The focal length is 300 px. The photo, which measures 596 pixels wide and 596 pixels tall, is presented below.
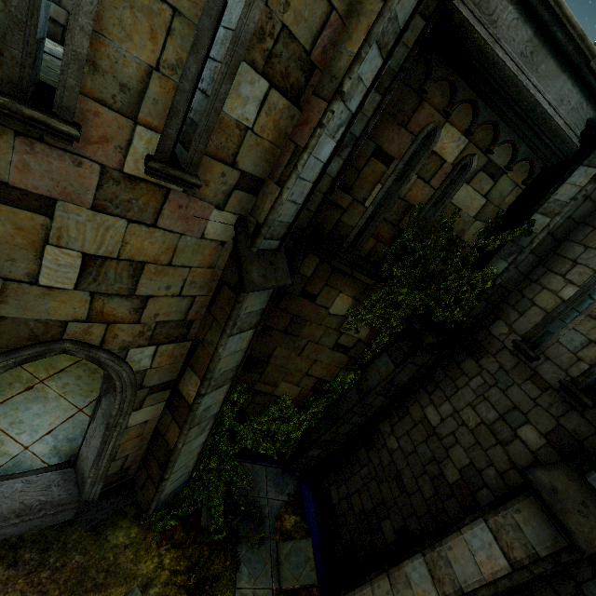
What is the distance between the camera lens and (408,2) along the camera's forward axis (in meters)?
3.03

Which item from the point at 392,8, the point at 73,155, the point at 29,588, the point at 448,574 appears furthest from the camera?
the point at 29,588

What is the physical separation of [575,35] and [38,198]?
23.5 feet

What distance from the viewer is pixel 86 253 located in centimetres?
295

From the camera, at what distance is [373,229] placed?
18.8ft

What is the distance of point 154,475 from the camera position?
556cm

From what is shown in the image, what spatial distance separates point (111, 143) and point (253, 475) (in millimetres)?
7611

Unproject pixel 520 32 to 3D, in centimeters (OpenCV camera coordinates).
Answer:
(324, -388, 435)

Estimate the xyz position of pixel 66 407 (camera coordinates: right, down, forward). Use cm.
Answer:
(-513, 243, 661)

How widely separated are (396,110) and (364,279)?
9.96 feet

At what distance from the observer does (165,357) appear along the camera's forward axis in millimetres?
4480

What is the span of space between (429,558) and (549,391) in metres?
3.14

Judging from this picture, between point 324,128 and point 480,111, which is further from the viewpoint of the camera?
point 480,111

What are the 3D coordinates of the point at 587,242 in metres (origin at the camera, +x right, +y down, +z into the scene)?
(4.87, -0.93, 5.02)

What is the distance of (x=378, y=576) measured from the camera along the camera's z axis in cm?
488

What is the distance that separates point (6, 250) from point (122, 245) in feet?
2.92

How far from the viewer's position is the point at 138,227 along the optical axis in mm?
3068

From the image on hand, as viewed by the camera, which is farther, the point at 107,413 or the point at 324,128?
the point at 107,413

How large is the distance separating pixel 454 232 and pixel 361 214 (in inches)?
82.0

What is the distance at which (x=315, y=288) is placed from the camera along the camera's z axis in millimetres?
6152

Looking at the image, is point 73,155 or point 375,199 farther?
point 375,199

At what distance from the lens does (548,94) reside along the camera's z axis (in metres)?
4.86

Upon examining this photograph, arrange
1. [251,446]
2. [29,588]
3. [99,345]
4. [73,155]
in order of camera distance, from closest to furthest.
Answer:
[73,155]
[99,345]
[29,588]
[251,446]
